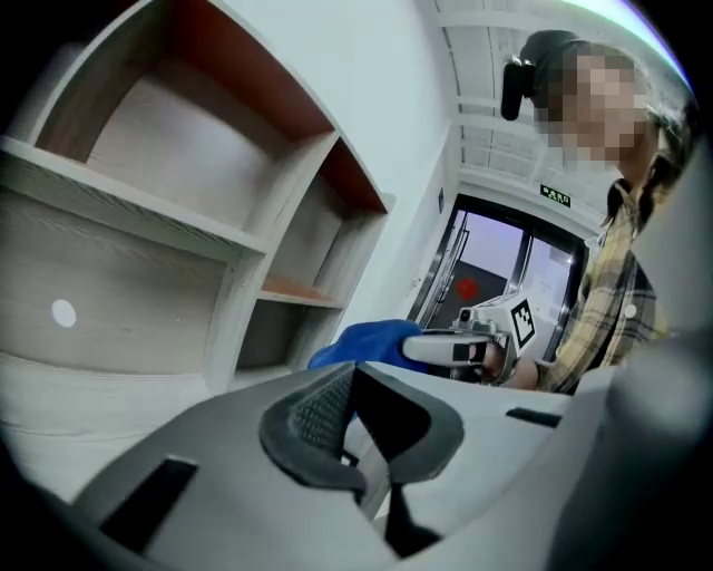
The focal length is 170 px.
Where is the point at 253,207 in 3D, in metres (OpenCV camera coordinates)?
(-0.189, -0.144, 0.270)

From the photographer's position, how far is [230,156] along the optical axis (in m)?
0.203

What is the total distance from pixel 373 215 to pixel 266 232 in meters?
0.307

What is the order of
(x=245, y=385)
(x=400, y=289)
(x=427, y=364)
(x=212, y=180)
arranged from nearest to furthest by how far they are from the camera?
(x=427, y=364) → (x=212, y=180) → (x=245, y=385) → (x=400, y=289)

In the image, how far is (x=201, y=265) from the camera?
0.237 meters

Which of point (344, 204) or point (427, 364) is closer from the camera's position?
point (427, 364)

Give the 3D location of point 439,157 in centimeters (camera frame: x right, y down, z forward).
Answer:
(55.7, -84.3, 88.6)

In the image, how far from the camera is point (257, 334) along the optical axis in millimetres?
396

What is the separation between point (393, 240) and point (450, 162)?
4.035ft

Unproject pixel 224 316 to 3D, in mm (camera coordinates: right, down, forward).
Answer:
(-226, 54, 246)

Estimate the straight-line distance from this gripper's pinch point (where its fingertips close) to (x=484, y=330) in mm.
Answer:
168

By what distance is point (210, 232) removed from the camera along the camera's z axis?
14.6cm

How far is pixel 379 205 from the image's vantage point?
40.5 centimetres

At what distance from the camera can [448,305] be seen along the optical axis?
272.1 centimetres

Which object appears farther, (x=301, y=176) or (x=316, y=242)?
(x=316, y=242)

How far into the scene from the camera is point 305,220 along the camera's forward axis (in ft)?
1.264

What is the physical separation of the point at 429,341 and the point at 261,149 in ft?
1.330

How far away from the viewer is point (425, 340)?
0.551 ft

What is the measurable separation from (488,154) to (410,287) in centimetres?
175.4

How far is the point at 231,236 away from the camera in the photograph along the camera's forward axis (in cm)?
16.5

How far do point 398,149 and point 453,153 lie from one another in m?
1.254

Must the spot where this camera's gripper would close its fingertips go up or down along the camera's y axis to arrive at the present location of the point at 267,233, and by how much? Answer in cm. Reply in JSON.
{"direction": "up", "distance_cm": 12.7}

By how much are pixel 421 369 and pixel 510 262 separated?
3171 millimetres

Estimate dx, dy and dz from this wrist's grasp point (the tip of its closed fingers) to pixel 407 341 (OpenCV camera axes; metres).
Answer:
(0.048, 0.008, 0.062)

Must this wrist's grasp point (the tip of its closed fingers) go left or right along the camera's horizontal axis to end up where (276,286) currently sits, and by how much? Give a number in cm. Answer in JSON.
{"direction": "left", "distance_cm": 15.6}

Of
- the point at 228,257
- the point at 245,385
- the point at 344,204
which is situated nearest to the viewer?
the point at 228,257

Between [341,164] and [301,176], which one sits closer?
[301,176]
